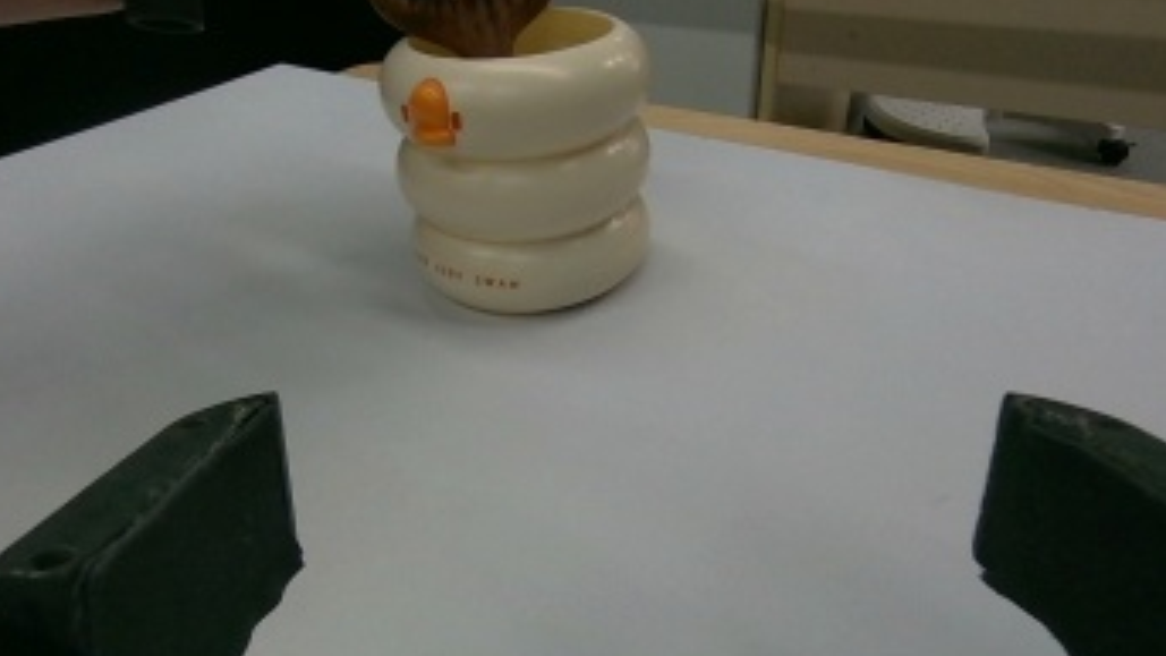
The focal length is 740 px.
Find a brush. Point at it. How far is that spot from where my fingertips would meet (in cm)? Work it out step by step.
Where the fingertips would meet: pixel (624, 416), depth ≈ 11.2 cm
Brush: pixel (464, 5), depth ≈ 27.0 cm
Forward = object depth - fingertip depth = 27.0 - 11.2 = 15.8 cm
Right of the fingertips ≈ -4.6 cm
Down from the fingertips ≈ -14.2 cm
Total distance = sqrt(forward^2 + right^2 + down^2) = sqrt(15.8^2 + (-4.6)^2 + (-14.2)^2) = 21.7 cm
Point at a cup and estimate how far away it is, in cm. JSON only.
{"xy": [528, 171], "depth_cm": 26.4}
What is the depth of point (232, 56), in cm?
94.0
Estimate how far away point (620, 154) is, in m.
0.277
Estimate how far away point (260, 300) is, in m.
0.326
